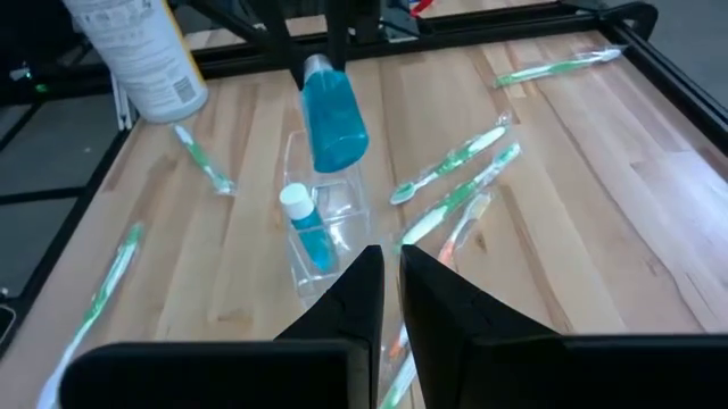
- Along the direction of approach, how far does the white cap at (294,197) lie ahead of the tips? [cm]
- 17.8 cm
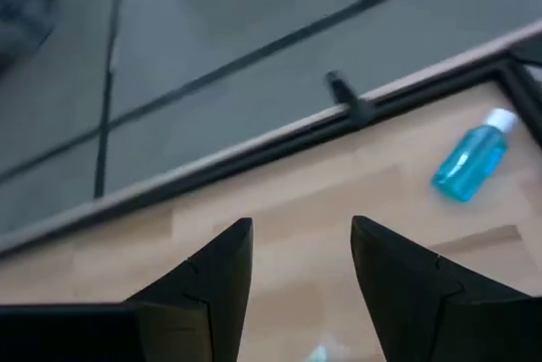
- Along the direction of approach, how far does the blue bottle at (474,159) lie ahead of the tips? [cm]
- 18.3 cm
